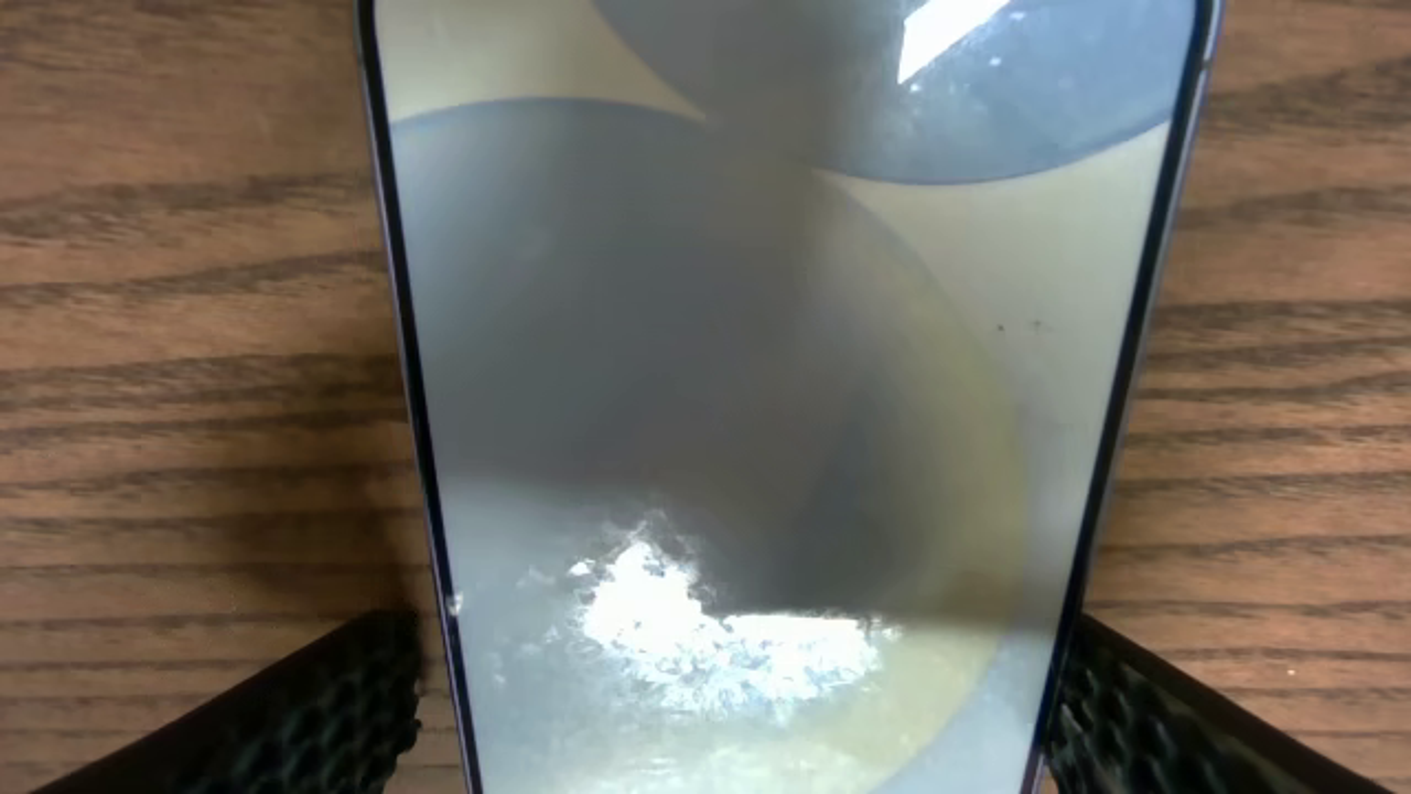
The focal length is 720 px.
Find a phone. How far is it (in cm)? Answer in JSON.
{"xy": [777, 221], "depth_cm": 7.0}
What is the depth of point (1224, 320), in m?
0.080
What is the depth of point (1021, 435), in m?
0.078
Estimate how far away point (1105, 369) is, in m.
0.075
